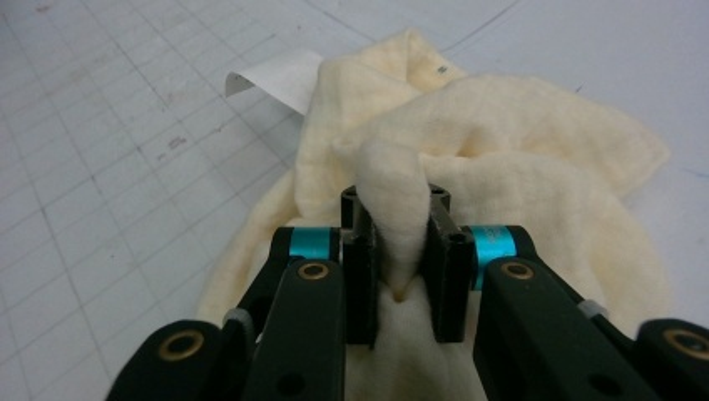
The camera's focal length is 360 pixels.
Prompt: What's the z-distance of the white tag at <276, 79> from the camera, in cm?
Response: approx. 14.9cm

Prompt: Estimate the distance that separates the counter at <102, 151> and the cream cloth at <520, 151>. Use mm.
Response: approx. 185mm

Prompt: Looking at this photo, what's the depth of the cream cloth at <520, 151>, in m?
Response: approx. 0.111m

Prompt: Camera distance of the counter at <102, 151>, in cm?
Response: approx. 17.5cm

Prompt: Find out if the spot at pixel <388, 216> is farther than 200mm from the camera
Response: nope

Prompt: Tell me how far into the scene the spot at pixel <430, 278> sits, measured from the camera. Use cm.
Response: approx. 8.7cm

